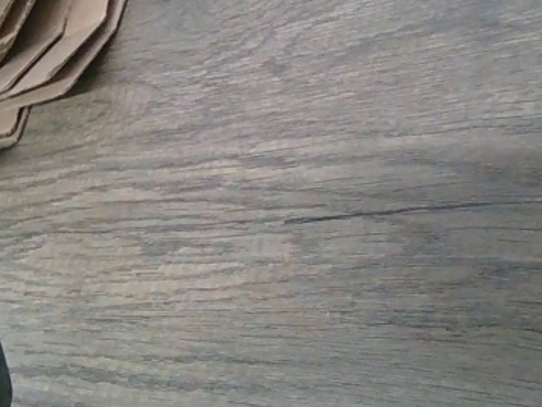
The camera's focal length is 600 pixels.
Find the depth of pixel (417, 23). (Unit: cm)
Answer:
24.0
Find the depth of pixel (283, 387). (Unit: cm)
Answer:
20.9
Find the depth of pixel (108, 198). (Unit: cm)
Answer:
29.2
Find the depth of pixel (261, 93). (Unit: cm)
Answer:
26.8
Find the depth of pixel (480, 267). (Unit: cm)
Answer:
19.1
